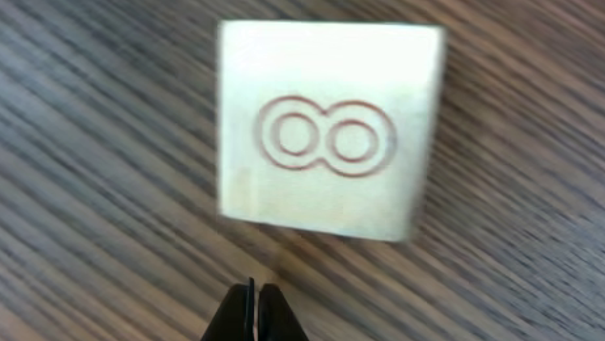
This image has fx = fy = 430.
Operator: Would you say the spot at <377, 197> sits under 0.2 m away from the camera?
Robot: yes
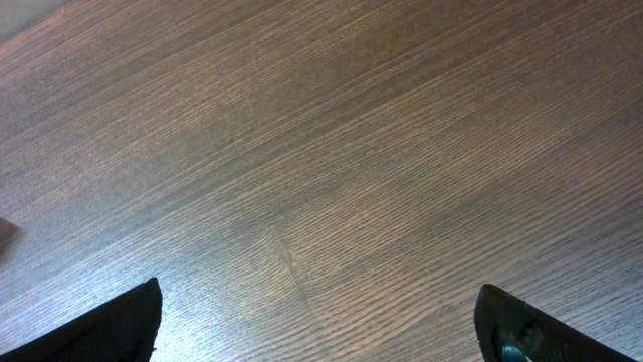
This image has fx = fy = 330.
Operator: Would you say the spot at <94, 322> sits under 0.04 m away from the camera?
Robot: no
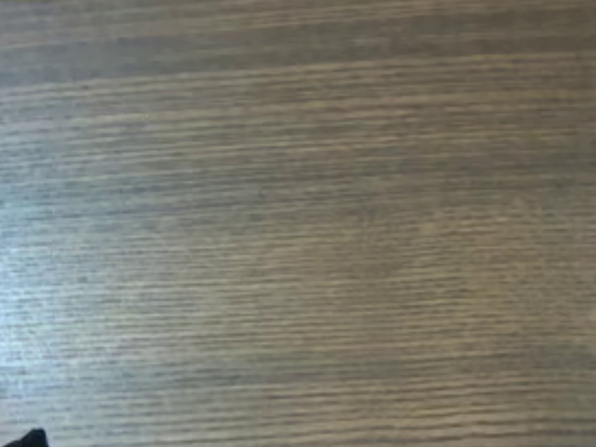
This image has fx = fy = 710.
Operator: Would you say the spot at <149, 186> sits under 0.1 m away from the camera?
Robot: no
